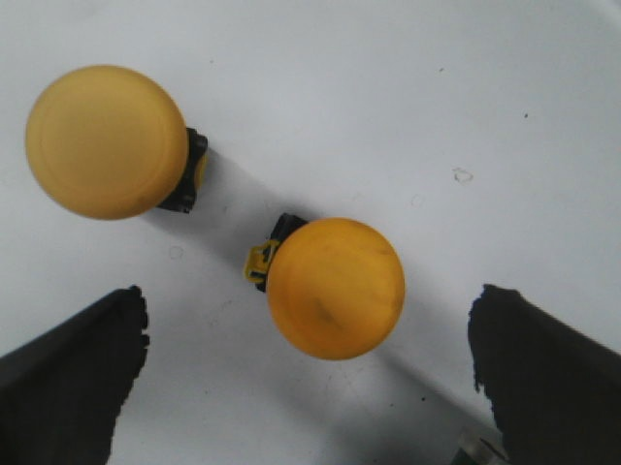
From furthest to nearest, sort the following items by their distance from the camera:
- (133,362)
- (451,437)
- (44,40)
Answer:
1. (451,437)
2. (44,40)
3. (133,362)

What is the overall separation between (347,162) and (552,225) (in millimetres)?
100

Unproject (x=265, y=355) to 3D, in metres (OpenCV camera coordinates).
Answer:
(-0.019, 0.060, 0.199)

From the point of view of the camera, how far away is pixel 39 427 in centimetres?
7.6

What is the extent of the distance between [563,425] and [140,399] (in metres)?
0.159

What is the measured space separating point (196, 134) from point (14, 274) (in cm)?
9.5

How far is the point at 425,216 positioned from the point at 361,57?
2.94 inches

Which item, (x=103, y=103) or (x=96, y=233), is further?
(x=96, y=233)

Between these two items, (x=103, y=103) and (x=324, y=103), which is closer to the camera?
(x=103, y=103)

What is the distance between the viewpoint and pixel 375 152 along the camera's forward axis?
0.207m

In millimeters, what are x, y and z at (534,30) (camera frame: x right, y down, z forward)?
(102, -83, 219)

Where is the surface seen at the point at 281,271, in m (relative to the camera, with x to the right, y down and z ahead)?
(-0.008, 0.016, 0.127)

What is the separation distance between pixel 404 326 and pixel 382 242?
0.089m

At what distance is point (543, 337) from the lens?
3.59 inches

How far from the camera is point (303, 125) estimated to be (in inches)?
7.97

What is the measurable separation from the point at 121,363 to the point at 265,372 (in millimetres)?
100

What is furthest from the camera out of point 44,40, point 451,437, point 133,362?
point 451,437

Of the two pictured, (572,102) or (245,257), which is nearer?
(245,257)

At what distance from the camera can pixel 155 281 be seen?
192 millimetres

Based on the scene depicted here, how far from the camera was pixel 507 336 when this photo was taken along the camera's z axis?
0.104 m

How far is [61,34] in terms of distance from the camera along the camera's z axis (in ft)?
0.618

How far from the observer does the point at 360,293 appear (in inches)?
5.06

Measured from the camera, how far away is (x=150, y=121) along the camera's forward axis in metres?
0.120
